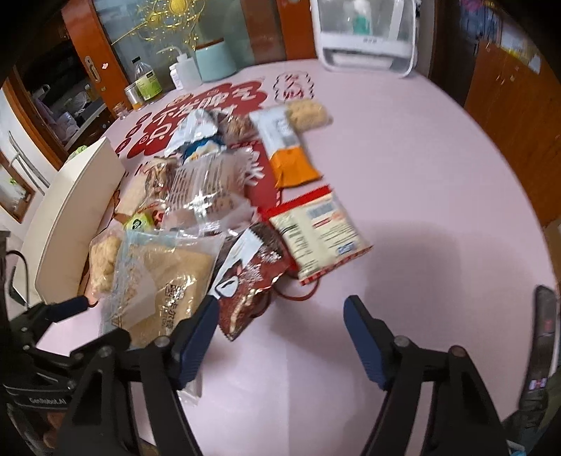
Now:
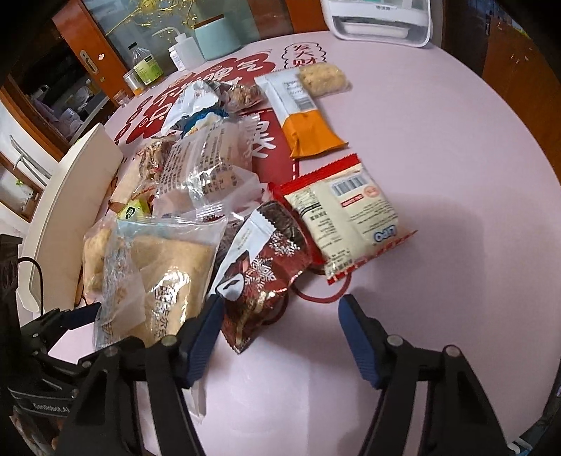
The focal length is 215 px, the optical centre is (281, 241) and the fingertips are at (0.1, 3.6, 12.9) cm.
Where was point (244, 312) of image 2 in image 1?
[237, 305]
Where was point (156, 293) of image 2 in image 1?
[166, 290]
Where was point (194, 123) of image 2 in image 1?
[195, 150]
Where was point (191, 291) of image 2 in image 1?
[196, 289]
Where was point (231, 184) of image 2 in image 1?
[229, 207]
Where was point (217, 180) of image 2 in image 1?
[218, 203]
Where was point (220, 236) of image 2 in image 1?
[219, 248]
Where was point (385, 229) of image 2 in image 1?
[346, 245]
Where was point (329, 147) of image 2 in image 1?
[307, 179]
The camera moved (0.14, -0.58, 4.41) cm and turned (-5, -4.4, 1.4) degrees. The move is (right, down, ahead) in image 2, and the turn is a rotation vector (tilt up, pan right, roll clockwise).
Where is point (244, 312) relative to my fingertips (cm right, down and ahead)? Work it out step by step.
Same point in image 1: (237, 305)
Lens distortion: small
Corrected for the turn = (237, 305) rotated by (5, 4.4, -1.4) degrees = (256, 285)
Disparity in y = 285 - 312 = -27 px
Pixels from centre = 285 - 241 = 44 px
Depth = (focal length * move down - pixels from centre * move ahead) / disparity = (215 * (-0.58) - 44 * 4.41) / (-27) = (-124.7 - 194.04) / (-27) = -318.74 / (-27) = 11.8 cm
Right of the camera: about -2.1 cm
Down from the camera: about 4.1 cm
Offset = (right, down, depth) - fingertips = (-2.1, 4.1, 11.8) - (0.1, 3.6, 12.9) = (-2.2, 0.5, -1.1) cm
If I closed now, would that point be between the fingertips? maybe
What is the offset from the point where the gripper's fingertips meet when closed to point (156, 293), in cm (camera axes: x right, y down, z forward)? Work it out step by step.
Same point in image 1: (166, 290)
Lens distortion: large, but it has little effect on this depth
Corrected for the turn = (166, 290) rotated by (5, 4.4, -1.4) degrees = (189, 272)
Disparity in x = 189 - 156 = 33 px
Pixels from centre = 189 - 281 = -92 px
Depth = (focal length * move right - pixels from centre * move ahead) / disparity = (215 * 0.14 - (-92) * 4.41) / 33 = (30.1 - (-405.72)) / 33 = 435.82 / 33 = 13.2 cm
Right of the camera: about -9.0 cm
Down from the camera: about 3.7 cm
Offset = (right, down, depth) - fingertips = (-9.0, 3.7, 13.2) - (0.1, 3.6, 12.9) = (-9.1, 0.1, 0.3) cm
If I closed now, would that point be between the fingertips? no
